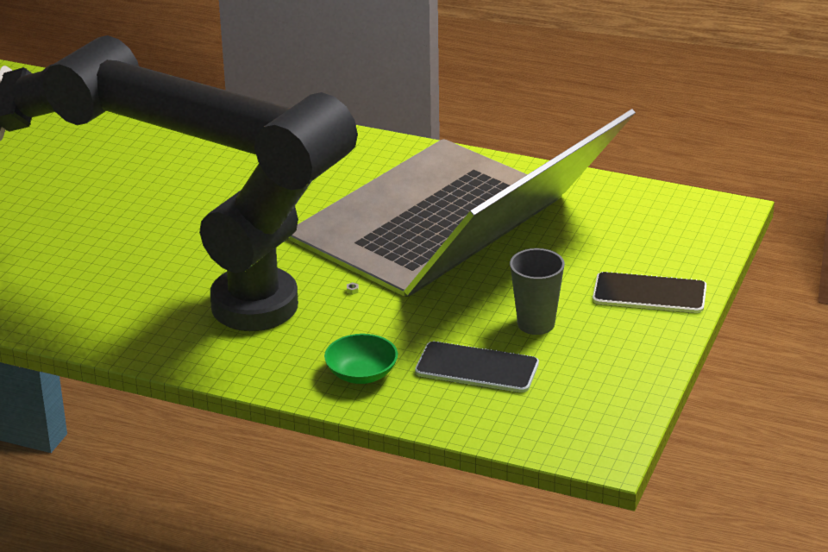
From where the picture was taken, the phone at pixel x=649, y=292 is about 2.91 m away.
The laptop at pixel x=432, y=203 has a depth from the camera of 3.10 m.
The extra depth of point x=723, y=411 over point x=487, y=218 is 1.09 m.
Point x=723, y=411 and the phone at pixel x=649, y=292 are 1.08 m apart.
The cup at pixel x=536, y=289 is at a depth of 2.79 m.
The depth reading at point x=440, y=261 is 2.87 m.
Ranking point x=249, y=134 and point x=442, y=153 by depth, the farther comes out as point x=442, y=153.
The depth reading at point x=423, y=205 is 3.09 m.
